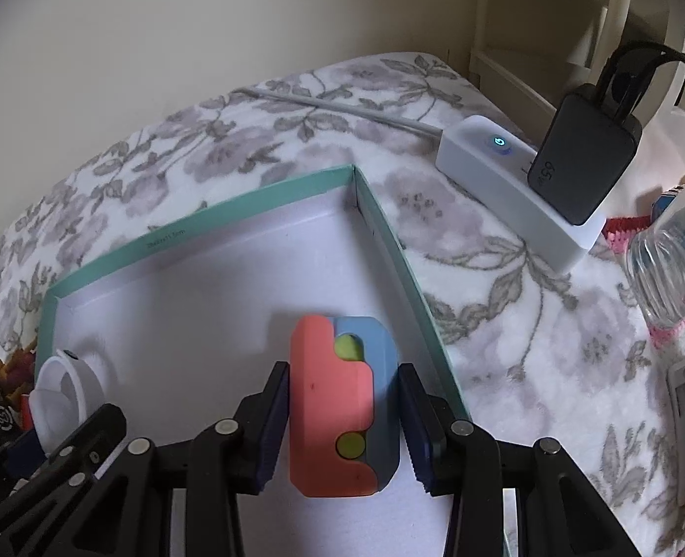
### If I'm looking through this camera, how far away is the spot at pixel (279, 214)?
16.7 centimetres

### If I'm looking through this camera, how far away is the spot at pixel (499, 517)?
4.1 centimetres

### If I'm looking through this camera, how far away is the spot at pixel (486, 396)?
12.3 centimetres

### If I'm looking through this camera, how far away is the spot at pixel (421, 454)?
7.3 centimetres

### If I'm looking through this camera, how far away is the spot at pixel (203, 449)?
6.3 centimetres

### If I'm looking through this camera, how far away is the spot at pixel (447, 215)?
17.2 centimetres

